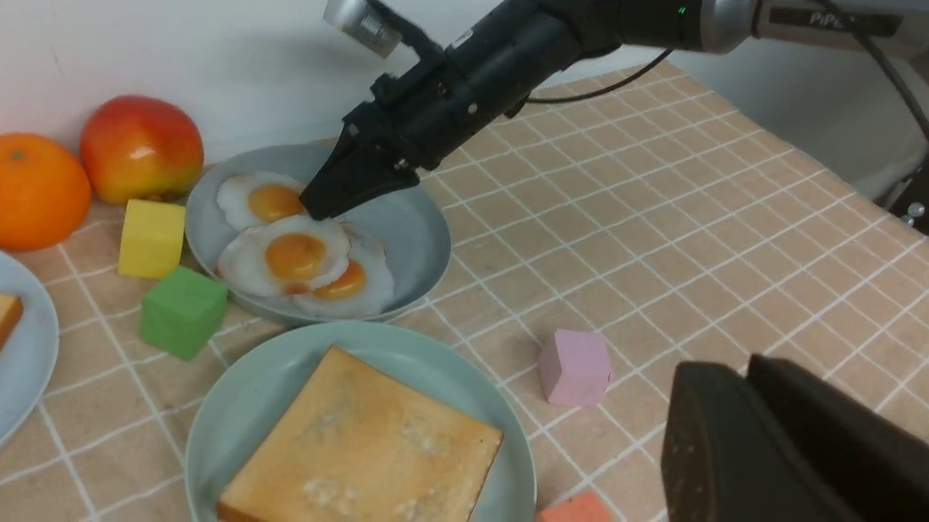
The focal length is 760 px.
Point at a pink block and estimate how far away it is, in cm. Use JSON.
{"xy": [574, 358], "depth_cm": 48.5}
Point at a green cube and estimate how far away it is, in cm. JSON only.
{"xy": [184, 307], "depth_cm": 44.0}
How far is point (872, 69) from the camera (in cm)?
137.5
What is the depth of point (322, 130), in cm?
66.8
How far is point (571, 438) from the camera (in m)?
0.48
